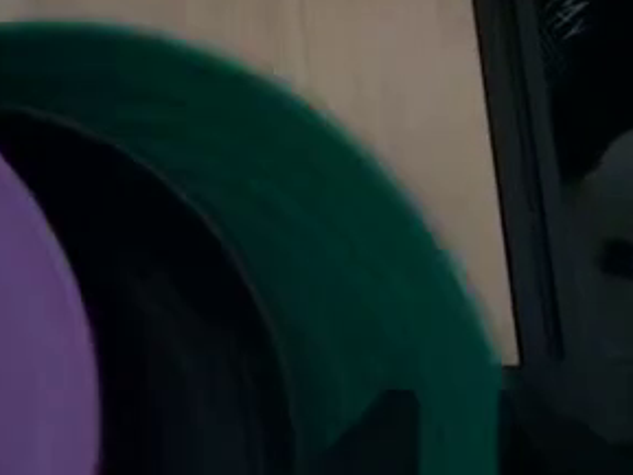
Would you say the spot at 349,410 or the spot at 469,33 is farther from the camera?
Answer: the spot at 469,33
Would you say the spot at 581,368 or the spot at 250,33 is farther from the camera?
Answer: the spot at 250,33
How far from the spot at 518,97 is the spot at 250,33?
Answer: roughly 3.8 inches
Under 4.6 inches from the camera, the spot at 366,22? True or false?
Answer: false
Between the spot at 366,22 and the spot at 528,255, how far is it?
Answer: roughly 3.9 inches
Does the spot at 528,255 lie beyond 6 inches of the camera? True or false?
Answer: true
Can you measure the spot at 581,368 to the spot at 469,33?
Answer: roughly 4.8 inches
distance from camera to the spot at 518,97?
Answer: roughly 9.7 inches
